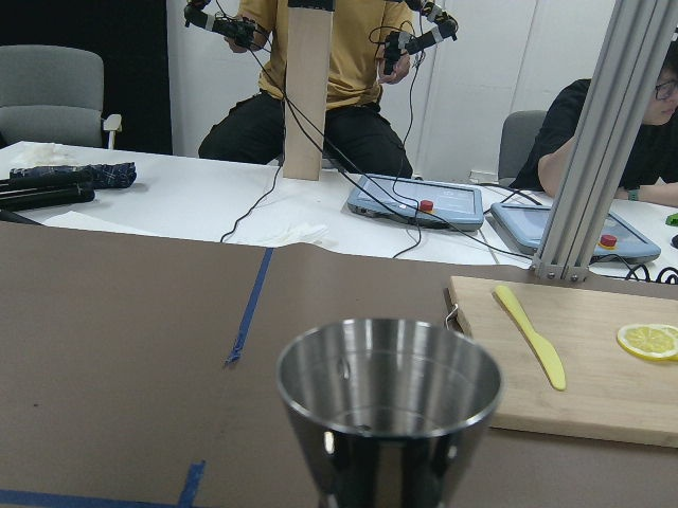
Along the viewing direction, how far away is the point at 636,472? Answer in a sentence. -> The point at 636,472 sits 39.3 cm from the camera.
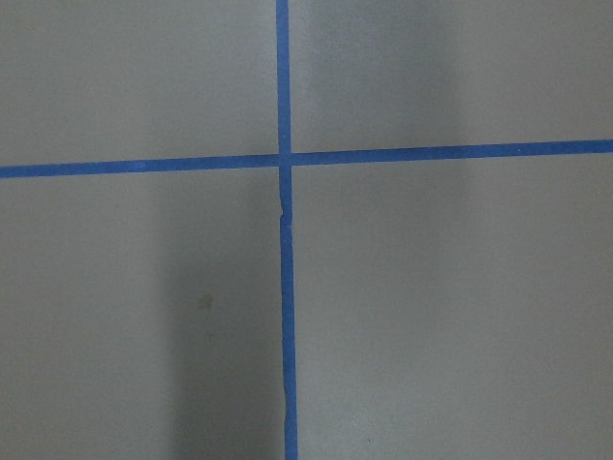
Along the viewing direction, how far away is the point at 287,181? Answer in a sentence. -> The point at 287,181 sits 35.8 cm from the camera.
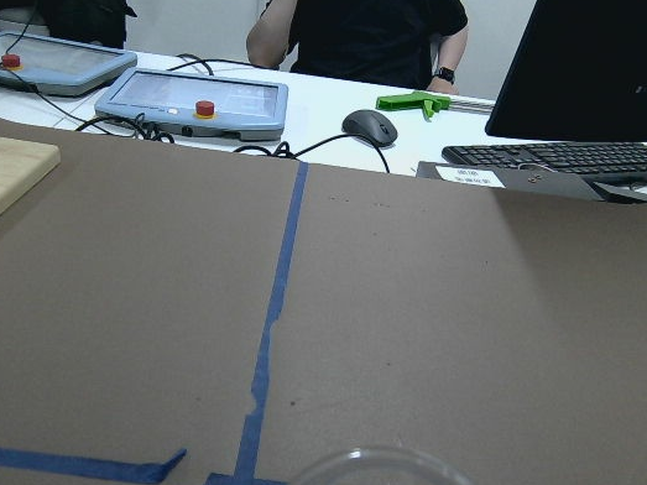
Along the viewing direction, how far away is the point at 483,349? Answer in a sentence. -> The point at 483,349 sits 40.2 cm from the camera.
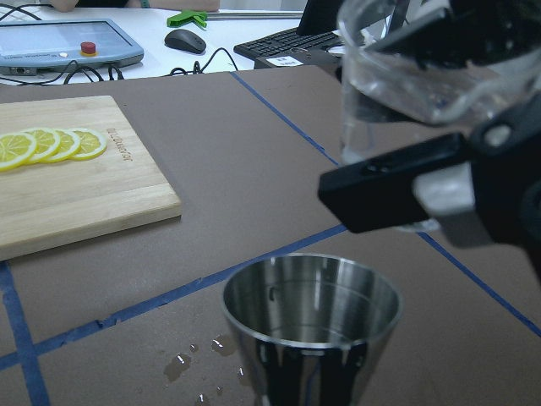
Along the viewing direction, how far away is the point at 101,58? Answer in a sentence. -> The point at 101,58 sits 81.6 cm from the camera.
